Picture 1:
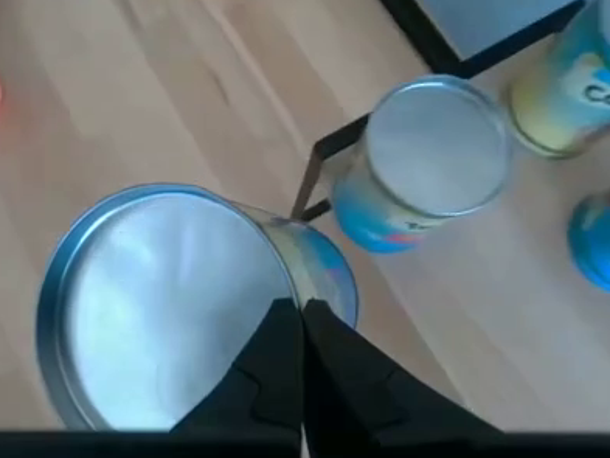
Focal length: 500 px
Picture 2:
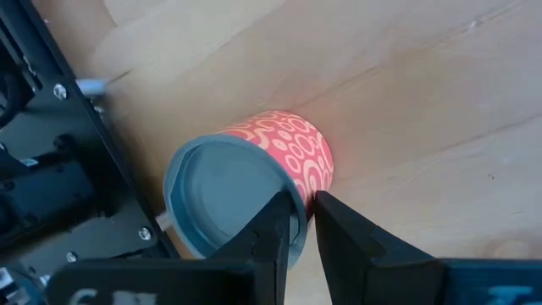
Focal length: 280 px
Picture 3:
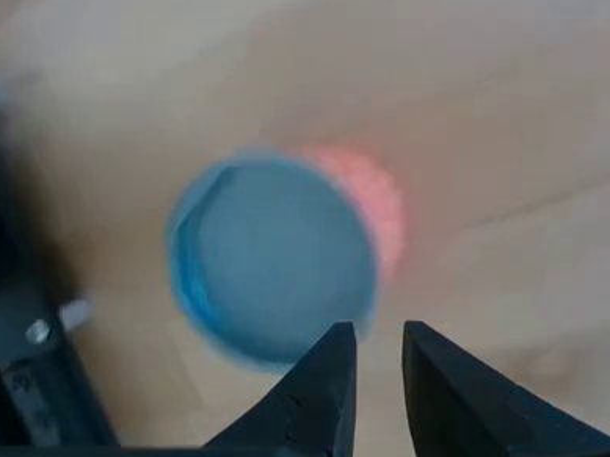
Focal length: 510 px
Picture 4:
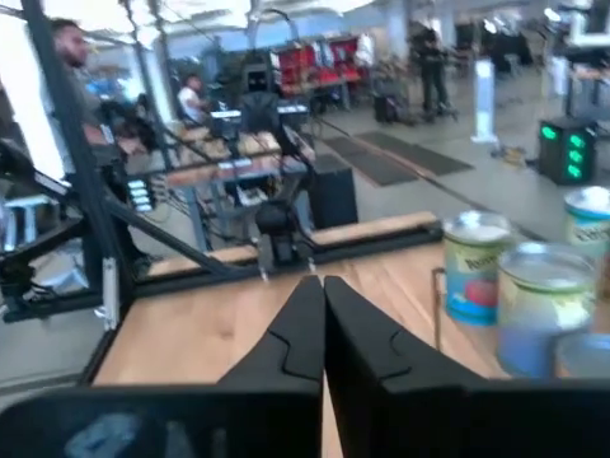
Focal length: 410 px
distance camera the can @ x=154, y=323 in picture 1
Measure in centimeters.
11.9
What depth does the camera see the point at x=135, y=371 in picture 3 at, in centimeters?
25.8
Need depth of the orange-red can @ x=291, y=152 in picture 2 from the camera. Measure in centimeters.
11.0
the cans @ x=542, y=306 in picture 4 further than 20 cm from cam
Yep.
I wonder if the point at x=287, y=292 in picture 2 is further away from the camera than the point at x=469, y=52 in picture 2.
Yep.
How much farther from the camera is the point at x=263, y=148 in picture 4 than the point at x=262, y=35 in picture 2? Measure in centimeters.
203.5
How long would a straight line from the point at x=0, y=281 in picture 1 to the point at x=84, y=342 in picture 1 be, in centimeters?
38.3
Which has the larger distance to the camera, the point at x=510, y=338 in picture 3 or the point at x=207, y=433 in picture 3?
point at x=207, y=433 in picture 3
